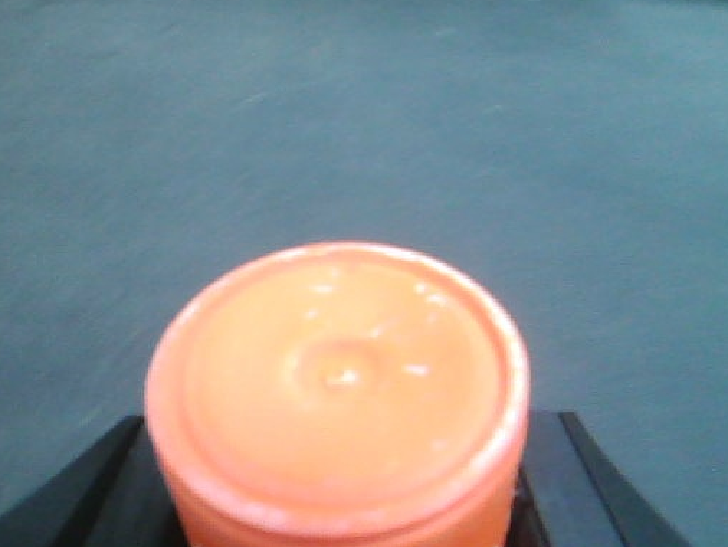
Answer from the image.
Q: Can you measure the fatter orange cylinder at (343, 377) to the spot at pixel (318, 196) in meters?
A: 0.296
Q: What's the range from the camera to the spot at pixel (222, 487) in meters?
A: 0.077
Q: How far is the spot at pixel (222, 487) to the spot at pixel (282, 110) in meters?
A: 0.391
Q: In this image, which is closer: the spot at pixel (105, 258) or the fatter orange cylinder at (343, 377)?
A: fatter orange cylinder at (343, 377)
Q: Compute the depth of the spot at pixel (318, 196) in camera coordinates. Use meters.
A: 0.379
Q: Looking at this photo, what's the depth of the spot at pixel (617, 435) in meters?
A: 0.288
